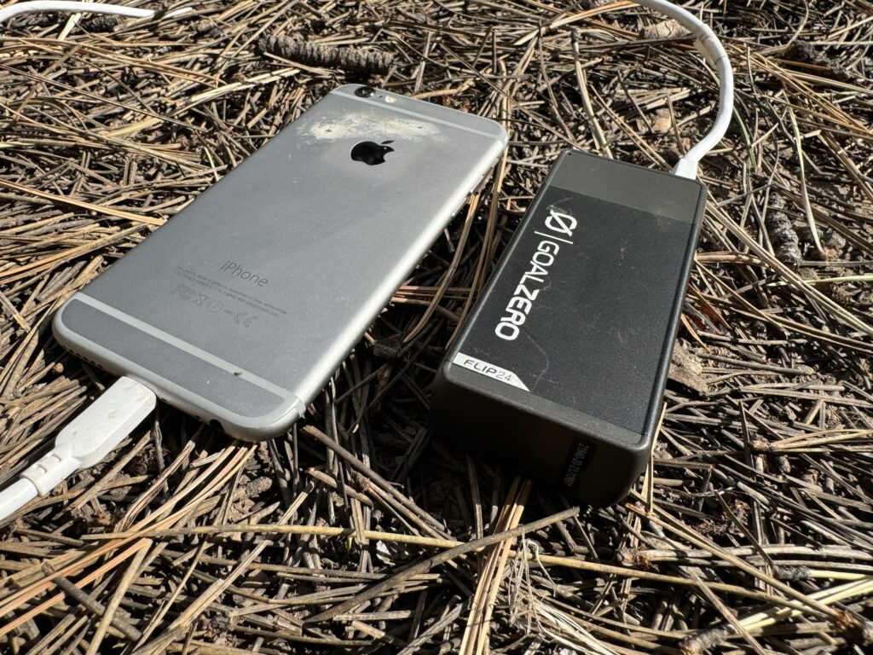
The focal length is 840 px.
### Give the depth of the silver iphone back relative to the camera. Round it.
I'd say 23 cm.

### What's the black power bank at (578, 328)'s width? Round it.
Roughly 5 cm.

### Confirm or deny: the silver iphone back is wider than 2.4 cm. Write 1 for yes and 0 for no.
1

